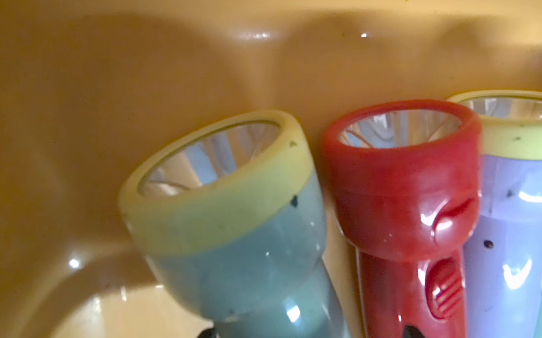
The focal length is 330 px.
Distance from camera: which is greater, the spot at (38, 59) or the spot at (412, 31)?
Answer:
The spot at (412, 31)
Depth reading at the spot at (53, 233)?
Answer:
9.7 cm
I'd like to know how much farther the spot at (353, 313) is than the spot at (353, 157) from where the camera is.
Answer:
5.6 cm
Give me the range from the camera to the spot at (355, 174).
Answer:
8.5 cm
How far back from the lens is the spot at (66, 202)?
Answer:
9.6 cm
